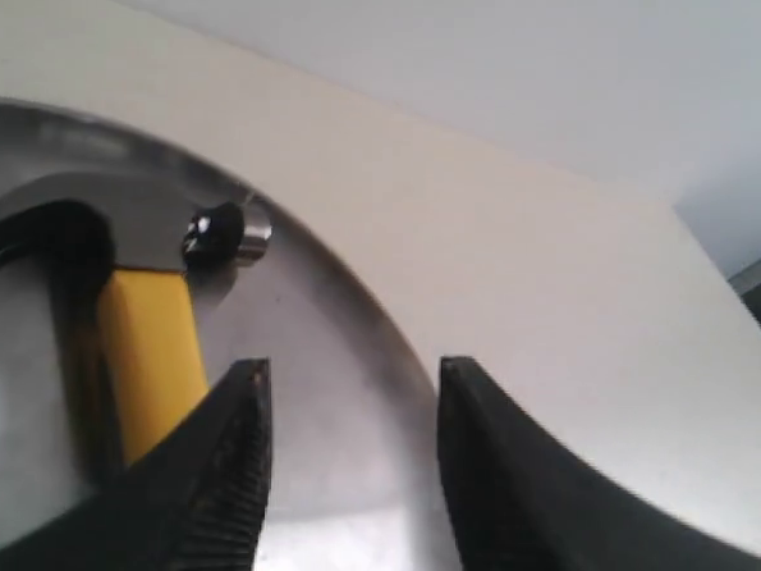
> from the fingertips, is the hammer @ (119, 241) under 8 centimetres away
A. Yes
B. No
B
